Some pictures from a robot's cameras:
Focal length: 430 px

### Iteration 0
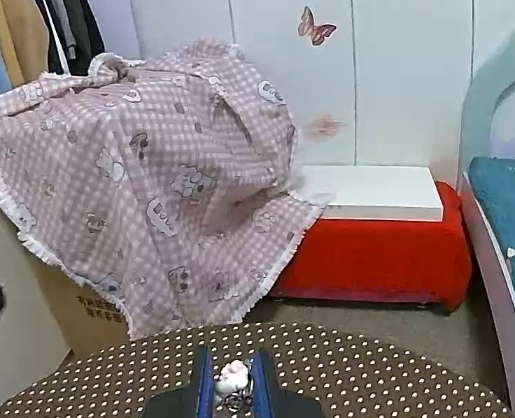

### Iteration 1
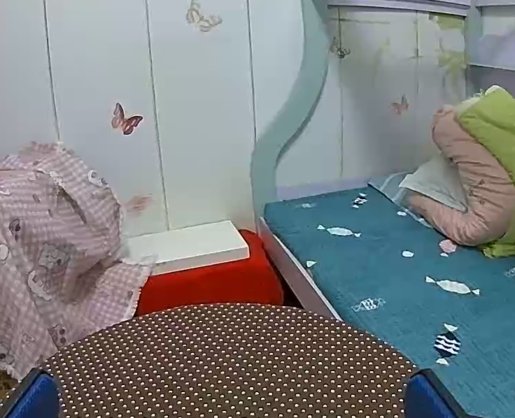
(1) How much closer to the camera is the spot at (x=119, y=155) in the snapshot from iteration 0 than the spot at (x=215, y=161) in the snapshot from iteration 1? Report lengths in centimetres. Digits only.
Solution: 98.1
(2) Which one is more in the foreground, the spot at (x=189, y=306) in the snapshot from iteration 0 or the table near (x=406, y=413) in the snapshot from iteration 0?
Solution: table near (x=406, y=413) in the snapshot from iteration 0
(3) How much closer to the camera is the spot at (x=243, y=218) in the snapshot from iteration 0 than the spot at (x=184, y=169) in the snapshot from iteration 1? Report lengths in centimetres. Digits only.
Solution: 49.4
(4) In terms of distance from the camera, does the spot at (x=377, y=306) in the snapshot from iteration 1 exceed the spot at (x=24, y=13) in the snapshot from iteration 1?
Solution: Nope
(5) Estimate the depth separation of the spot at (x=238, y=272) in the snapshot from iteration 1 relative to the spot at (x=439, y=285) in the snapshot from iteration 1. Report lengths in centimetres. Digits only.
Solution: 37.7
